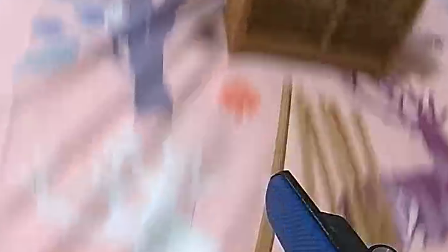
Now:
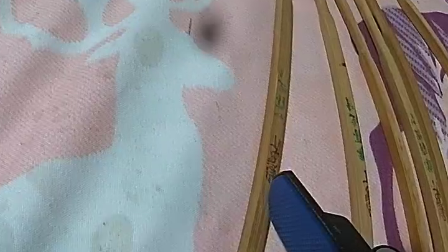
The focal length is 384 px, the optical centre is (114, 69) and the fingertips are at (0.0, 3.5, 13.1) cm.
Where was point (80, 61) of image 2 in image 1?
[103, 240]
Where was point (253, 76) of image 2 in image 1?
out of view
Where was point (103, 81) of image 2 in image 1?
out of view
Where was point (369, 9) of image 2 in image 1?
[354, 175]
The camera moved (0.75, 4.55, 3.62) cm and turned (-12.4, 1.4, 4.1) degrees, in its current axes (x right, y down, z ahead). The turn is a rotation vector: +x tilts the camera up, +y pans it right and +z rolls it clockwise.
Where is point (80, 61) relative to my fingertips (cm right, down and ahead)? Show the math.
Same point in image 1: (103, 240)
Lens distortion: too large to triangulate
Depth ≈ 14.1 cm
Right of the camera = (x - centre x) · depth / focal length = (80 - 114) · 14.1 / 384 = -1.2 cm
Down from the camera = (y - centre y) · depth / focal length = (61 - 69) · 14.1 / 384 = -0.3 cm
Offset = (right, down, depth) - fingertips = (-1.2, -0.3, 14.1) - (0.0, 3.5, 13.1) = (-1.2, -3.8, 1.0) cm
If I closed now, would that point be between the fingertips? no
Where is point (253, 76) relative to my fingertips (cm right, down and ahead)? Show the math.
Same point in image 1: out of view, so can't triangulate
Depth ≈ 14.2 cm
Right of the camera ≈ 5.4 cm
Down from the camera ≈ 0.3 cm
Offset = (right, down, depth) - fingertips = (5.4, 0.3, 14.2) - (0.0, 3.5, 13.1) = (5.4, -3.2, 1.1) cm
If I closed now, would that point be between the fingertips? no
